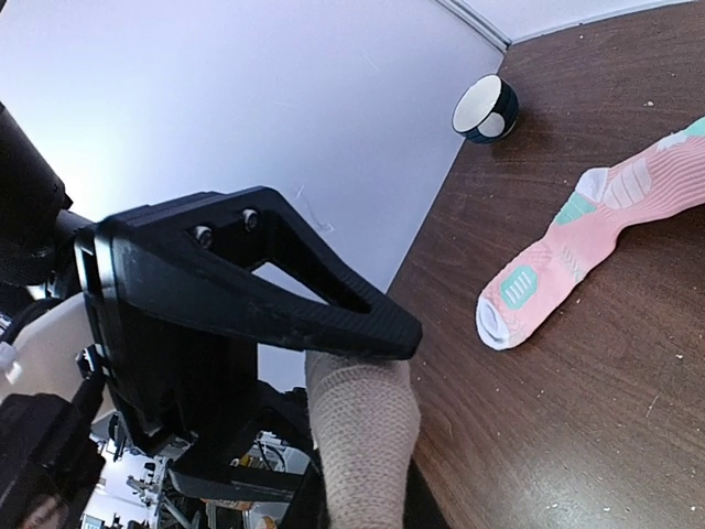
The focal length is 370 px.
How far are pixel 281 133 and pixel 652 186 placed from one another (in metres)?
0.55

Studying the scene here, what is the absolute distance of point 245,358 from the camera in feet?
0.53

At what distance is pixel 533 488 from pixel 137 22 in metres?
0.85

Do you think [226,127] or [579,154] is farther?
[226,127]

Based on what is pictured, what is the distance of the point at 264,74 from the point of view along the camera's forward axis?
0.57 metres

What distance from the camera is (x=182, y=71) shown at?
52.9 centimetres

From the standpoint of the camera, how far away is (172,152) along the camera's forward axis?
1.845ft

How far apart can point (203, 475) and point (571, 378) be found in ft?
1.01

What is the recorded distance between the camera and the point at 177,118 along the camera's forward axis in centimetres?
55.0

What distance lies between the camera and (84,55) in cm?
46.0

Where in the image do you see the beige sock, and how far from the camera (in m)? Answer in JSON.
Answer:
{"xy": [358, 441], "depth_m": 0.068}

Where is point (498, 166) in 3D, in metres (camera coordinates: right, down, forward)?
(0.210, -0.142, 0.520)

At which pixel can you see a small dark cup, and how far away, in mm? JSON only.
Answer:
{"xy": [486, 111], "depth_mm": 484}

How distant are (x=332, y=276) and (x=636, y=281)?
299mm

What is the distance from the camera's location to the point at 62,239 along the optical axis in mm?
137

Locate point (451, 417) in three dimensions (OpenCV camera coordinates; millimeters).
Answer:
(110, 183, 407)

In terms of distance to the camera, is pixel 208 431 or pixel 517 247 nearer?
pixel 208 431

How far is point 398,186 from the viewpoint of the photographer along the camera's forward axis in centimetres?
69.2

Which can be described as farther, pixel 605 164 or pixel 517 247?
pixel 517 247

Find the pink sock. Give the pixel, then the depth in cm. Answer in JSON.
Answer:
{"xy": [584, 254], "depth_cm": 32.5}
